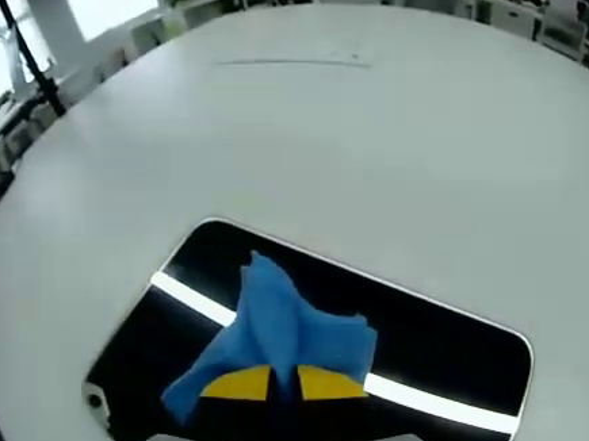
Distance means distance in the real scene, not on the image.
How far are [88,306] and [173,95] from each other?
33.9 cm

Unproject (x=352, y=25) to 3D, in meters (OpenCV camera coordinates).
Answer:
(0.135, -0.427, 0.509)

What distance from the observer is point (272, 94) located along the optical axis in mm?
316

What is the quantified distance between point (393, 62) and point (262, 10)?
78.1 centimetres

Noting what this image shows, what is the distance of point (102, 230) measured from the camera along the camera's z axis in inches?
8.58

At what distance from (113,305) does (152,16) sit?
16.634 feet

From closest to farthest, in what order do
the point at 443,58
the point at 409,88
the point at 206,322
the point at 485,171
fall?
the point at 206,322 < the point at 485,171 < the point at 409,88 < the point at 443,58

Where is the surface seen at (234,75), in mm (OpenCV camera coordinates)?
(-85, -221, 385)

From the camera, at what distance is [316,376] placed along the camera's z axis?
9.4 centimetres

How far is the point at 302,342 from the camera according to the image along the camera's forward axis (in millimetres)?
111

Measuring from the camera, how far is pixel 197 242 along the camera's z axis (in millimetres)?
184

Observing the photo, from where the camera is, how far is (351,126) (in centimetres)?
25.0

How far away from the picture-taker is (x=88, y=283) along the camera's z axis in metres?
0.182

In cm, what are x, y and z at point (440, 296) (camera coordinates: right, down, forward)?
(8.3, 4.1, 14.1)

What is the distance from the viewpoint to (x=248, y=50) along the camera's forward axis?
1.524 feet

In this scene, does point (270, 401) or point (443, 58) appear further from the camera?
point (443, 58)

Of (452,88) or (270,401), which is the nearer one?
(270,401)

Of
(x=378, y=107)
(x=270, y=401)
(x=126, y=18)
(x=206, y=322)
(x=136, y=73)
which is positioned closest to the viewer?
(x=270, y=401)

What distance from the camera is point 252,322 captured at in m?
0.117

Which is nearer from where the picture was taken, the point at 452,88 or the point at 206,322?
the point at 206,322

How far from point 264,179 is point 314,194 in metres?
0.044

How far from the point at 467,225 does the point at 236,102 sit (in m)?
0.279

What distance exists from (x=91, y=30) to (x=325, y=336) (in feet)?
17.593
